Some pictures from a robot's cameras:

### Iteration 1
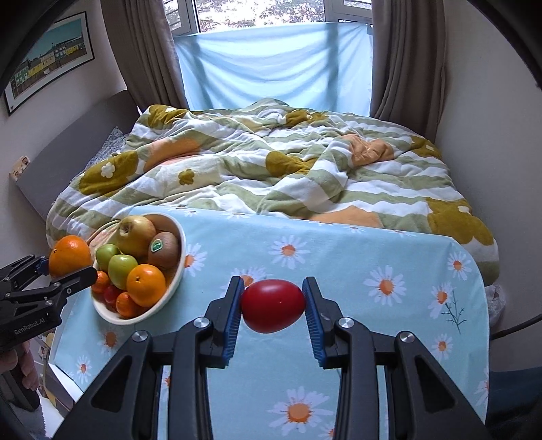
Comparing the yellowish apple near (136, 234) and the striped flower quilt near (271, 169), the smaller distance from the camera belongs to the yellowish apple.
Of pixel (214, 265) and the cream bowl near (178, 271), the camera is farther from pixel (214, 265).

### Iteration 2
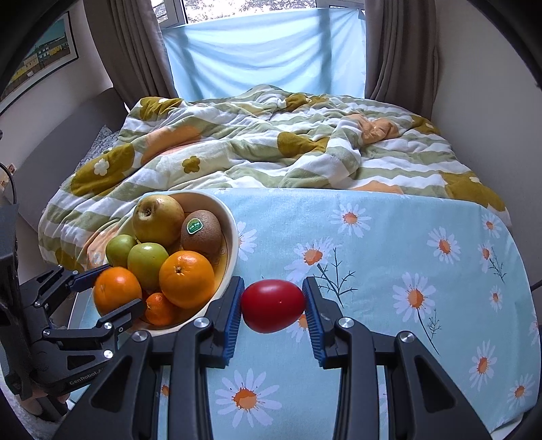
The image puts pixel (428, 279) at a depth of 19.2 centimeters.
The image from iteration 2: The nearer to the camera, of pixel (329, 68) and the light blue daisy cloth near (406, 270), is the light blue daisy cloth near (406, 270).
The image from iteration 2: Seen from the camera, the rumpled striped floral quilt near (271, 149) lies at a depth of 63.6 centimeters.
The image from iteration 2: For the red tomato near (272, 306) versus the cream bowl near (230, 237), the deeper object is the cream bowl.
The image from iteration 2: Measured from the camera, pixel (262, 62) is 102.1 centimeters away.
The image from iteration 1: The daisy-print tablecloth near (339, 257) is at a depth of 27.8 centimeters.
